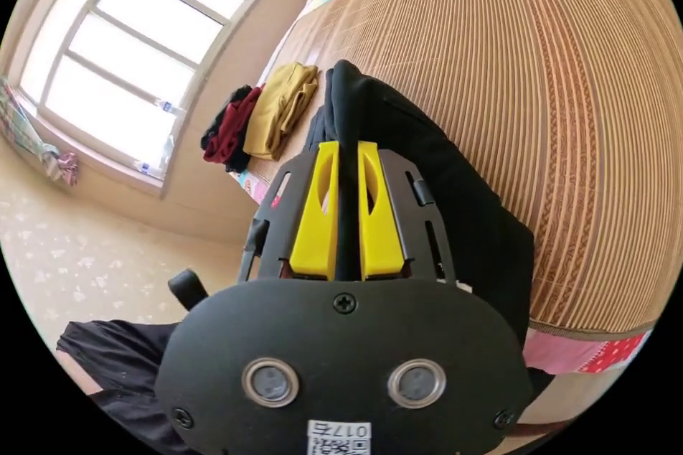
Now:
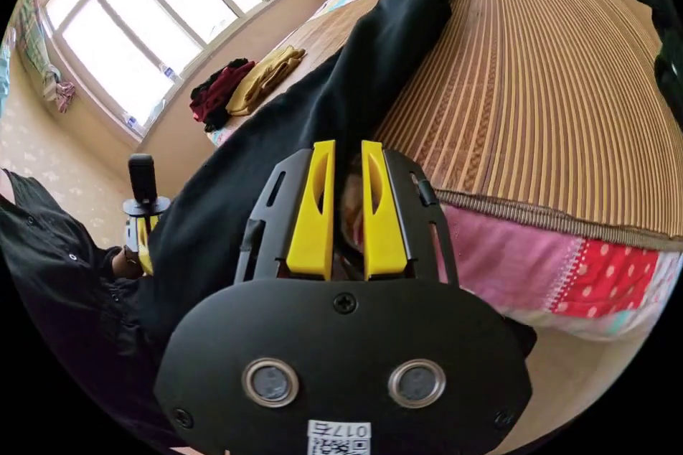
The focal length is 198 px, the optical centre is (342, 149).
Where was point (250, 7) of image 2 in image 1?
[232, 11]
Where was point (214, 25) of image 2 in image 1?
[199, 42]
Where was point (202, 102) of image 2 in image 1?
[215, 150]
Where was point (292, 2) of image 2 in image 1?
out of view
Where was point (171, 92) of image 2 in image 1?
[176, 126]
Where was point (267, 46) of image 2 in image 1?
[265, 51]
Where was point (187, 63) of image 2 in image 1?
[184, 92]
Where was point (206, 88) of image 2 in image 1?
[215, 133]
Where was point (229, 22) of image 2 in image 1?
[216, 34]
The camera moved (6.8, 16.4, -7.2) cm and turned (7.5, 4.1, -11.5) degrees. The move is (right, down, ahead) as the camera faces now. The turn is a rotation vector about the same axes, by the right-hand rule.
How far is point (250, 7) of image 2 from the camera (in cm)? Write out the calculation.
Same point in image 1: (232, 11)
Lens distortion: too large to triangulate
Depth by eye: about 148.1 cm
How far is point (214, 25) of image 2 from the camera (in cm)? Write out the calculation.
Same point in image 1: (199, 42)
Lens distortion: too large to triangulate
Depth by eye: about 130.3 cm
